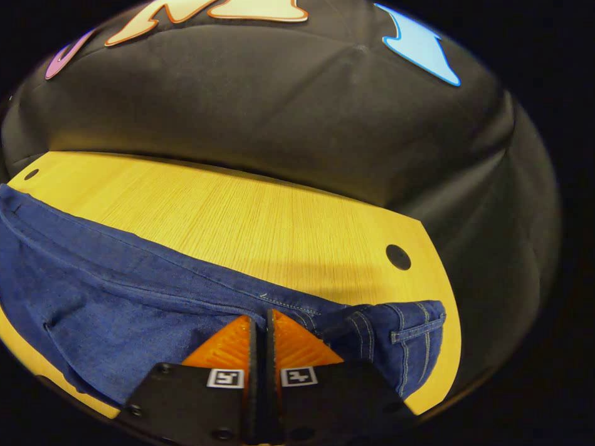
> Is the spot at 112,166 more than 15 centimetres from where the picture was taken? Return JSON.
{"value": true}
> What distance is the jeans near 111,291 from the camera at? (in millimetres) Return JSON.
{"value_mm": 114}
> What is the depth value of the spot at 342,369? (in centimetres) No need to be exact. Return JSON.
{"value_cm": 6}
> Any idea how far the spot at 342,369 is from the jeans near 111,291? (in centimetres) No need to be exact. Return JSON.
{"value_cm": 19}
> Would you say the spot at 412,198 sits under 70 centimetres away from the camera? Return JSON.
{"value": true}
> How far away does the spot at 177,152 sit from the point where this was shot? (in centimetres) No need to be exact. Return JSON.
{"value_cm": 29}
